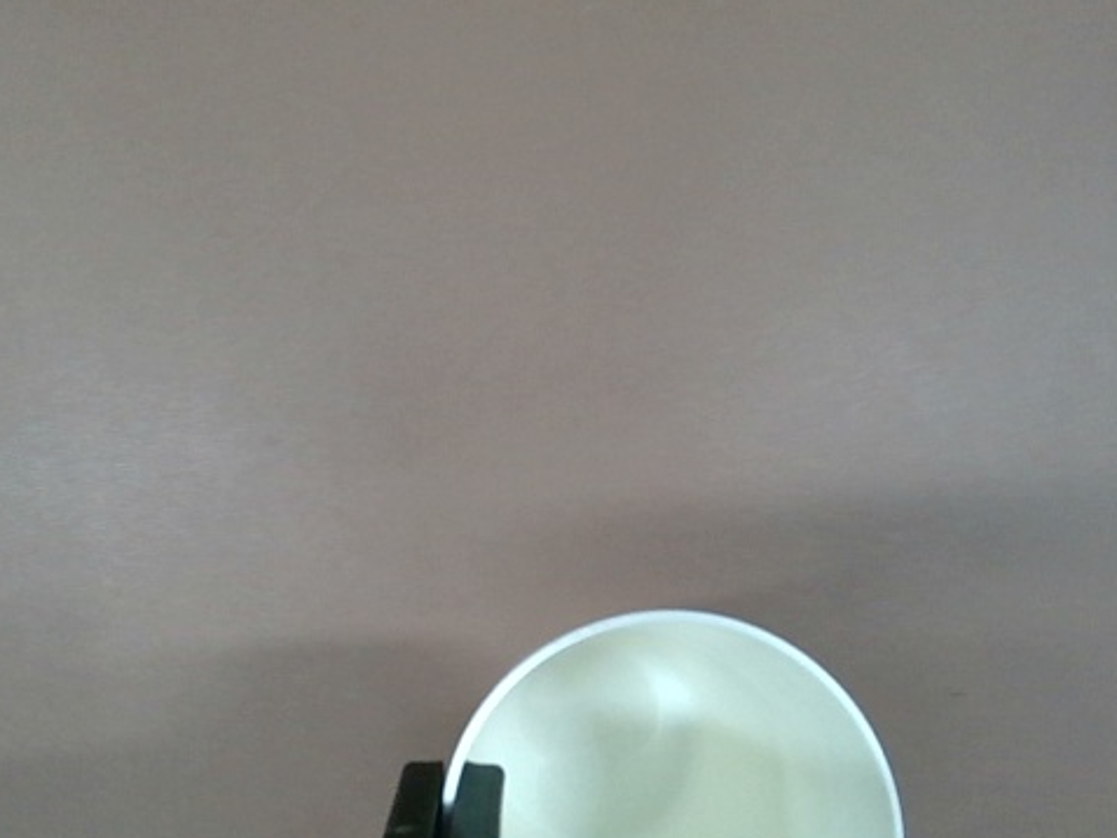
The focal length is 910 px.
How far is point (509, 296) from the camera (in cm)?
29.8
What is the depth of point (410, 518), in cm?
29.6
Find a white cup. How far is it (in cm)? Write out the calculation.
Position in the image: (677, 752)
Edge pixels: (481, 708), (901, 837)
Size in pixels = sqrt((901 - 481)^2 + (837 - 708)^2) = 439 px
Physical size ≈ 9.9 cm
Depth = focal length * physical size / size in pixels = 910 * 9.9 / 439 = 20.5 cm
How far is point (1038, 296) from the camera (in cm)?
30.8
